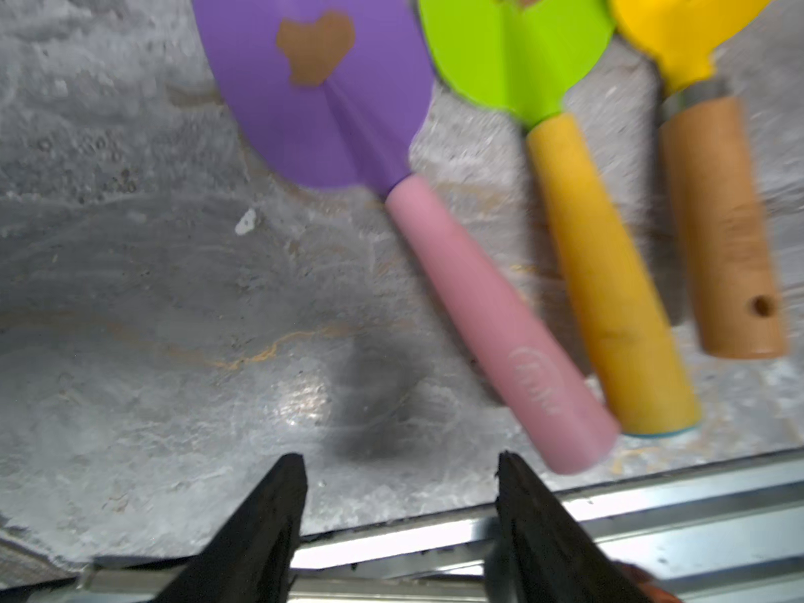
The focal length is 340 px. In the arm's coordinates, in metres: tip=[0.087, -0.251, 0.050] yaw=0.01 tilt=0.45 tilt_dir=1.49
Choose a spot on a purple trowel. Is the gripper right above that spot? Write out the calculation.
Purple trowel: at (320, 68)
Spot straight below the gripper: (401, 415)
Offset right in the picture ≈ -0.030 m
Offset up in the picture ≈ 0.126 m
Picture right, in the arm's axes = (cos(yaw), sin(yaw)) = (cos(0.01), sin(0.01)) = (1.000, 0.010)
Picture up, in the arm's axes = (-sin(yaw), cos(yaw)) = (-0.010, 1.000)
Move = offset right × picture right + offset up × picture up = -0.030 × (1.000, 0.010) + 0.126 × (-0.010, 1.000) = (-0.031, 0.126) m
New position = tip + move = (0.087, -0.251) + (-0.031, 0.126) = (0.056, -0.125) m
Length of the move = √((-0.031)² + 0.126²) = 0.130 m
Lined up (within 0.02 m)? 0.130 ≥ 0.02, so no
